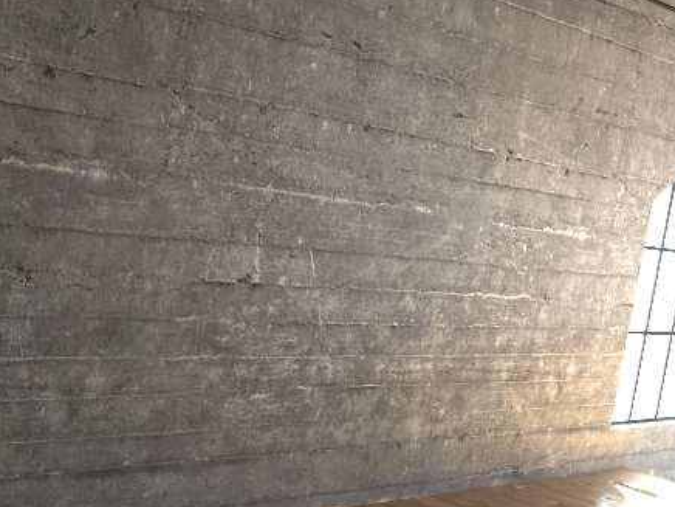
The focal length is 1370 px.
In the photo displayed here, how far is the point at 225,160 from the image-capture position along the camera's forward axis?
449 cm

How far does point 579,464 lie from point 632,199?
132 cm

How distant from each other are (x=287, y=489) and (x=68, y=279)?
142 centimetres

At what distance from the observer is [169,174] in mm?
4304

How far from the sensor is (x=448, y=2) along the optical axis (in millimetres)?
5278

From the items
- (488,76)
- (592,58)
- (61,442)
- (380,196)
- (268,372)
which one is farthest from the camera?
(592,58)

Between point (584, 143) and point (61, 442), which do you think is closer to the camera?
point (61, 442)

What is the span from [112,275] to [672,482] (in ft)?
12.7

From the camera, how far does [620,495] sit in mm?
6519

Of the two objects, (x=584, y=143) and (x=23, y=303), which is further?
(x=584, y=143)

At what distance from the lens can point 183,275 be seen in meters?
4.44

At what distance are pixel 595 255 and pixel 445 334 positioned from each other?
3.96 ft

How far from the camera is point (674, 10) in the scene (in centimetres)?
640

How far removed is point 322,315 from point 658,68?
2.58 m

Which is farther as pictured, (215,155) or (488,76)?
(488,76)

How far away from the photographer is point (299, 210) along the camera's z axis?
15.8 ft

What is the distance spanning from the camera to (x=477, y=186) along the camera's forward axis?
223 inches

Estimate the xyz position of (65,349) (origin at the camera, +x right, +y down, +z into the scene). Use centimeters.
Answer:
(-82, 29, 411)

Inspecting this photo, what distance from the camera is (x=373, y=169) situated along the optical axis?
5.11 m

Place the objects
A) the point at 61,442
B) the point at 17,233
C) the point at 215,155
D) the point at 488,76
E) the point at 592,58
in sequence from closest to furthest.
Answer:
the point at 17,233
the point at 61,442
the point at 215,155
the point at 488,76
the point at 592,58

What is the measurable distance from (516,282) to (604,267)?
2.57 ft

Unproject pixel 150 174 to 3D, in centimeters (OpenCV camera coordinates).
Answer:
(-58, -25, 424)

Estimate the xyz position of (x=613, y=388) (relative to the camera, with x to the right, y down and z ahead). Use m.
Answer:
(1.38, 0.67, 6.95)
